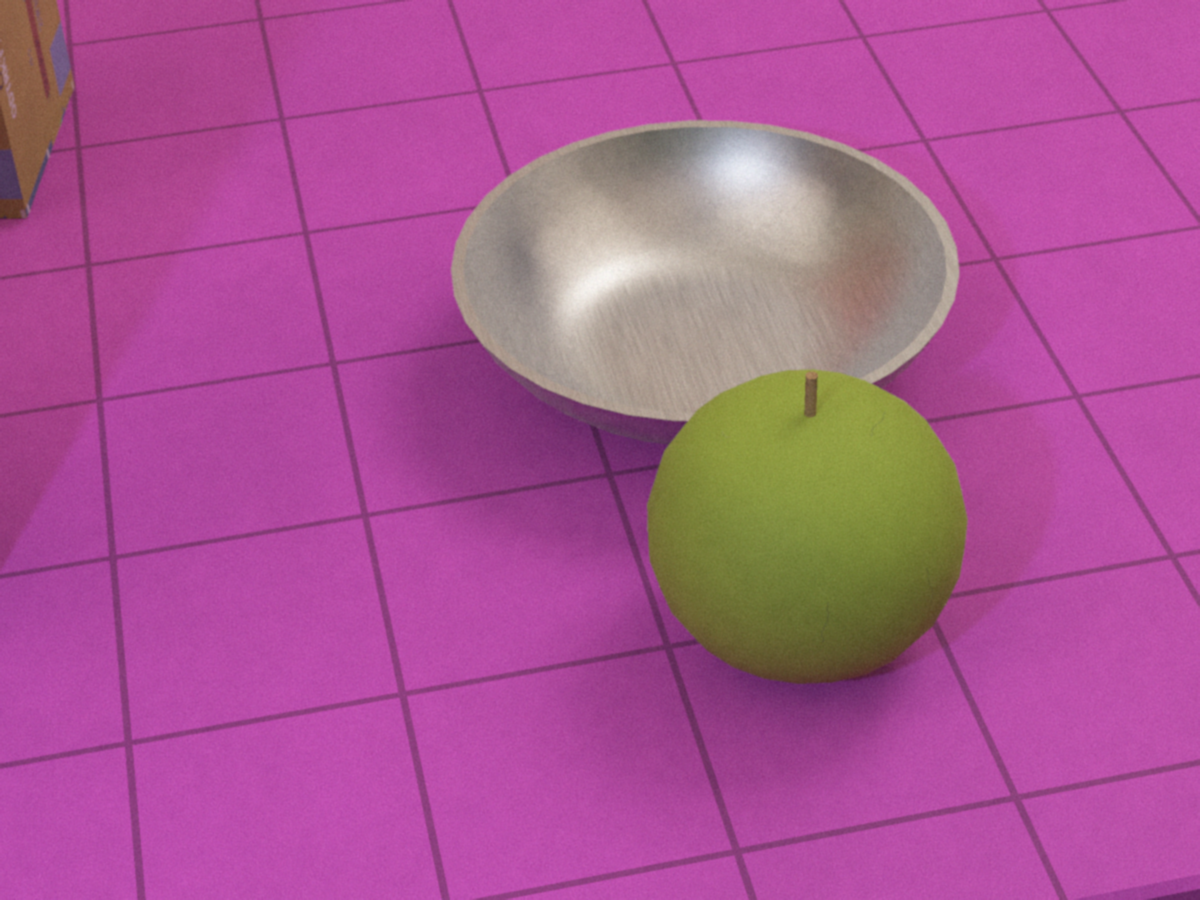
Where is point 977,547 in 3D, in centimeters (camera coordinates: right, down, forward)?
(8.7, 2.3, 53.3)

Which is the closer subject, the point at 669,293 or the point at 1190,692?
the point at 1190,692

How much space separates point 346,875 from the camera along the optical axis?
46.6 cm

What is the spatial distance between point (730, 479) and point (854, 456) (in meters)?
0.03

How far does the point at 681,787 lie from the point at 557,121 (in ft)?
0.85

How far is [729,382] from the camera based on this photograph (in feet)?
1.89

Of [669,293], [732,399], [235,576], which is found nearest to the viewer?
[732,399]

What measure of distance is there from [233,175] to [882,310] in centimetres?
19.7

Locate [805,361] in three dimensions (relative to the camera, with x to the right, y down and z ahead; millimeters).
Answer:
(52, -22, 580)

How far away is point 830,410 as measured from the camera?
47.4cm

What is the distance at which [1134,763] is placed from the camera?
0.48m

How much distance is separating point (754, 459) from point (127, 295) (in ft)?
0.73

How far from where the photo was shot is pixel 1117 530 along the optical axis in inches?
21.10

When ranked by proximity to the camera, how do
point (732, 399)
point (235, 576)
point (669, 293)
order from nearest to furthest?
point (732, 399), point (235, 576), point (669, 293)

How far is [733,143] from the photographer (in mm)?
614

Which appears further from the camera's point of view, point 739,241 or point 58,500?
point 739,241

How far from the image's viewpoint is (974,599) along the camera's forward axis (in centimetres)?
52.0

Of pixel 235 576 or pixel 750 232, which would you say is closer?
pixel 235 576

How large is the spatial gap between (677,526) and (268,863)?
0.355ft

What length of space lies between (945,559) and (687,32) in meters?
0.28

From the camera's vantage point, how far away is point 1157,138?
0.66 meters

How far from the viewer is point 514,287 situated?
589mm

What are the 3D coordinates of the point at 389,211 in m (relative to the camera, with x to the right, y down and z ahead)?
(-0.059, -0.067, 0.643)
